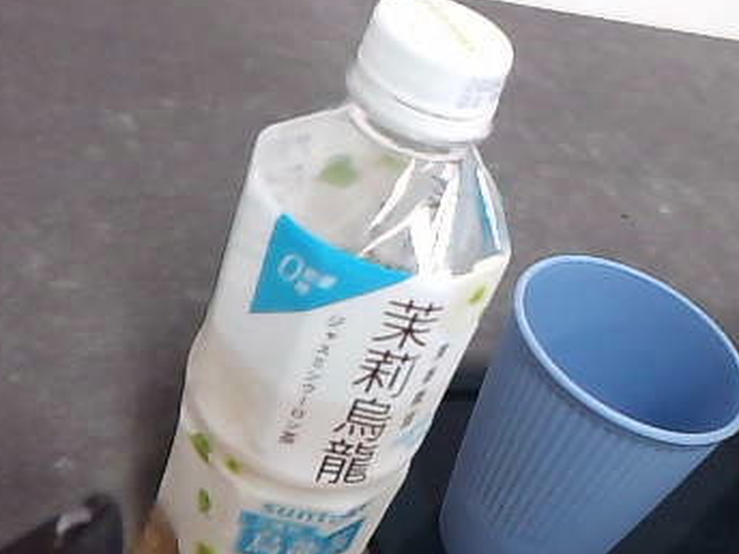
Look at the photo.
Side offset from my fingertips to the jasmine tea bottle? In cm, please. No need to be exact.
I need to move sideways to line up with the jasmine tea bottle, and the move is 3 centimeters to the left.

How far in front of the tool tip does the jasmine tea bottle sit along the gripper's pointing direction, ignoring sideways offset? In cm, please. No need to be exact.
For the fingertips to be even with the jasmine tea bottle, the arm must advance 9 centimeters.

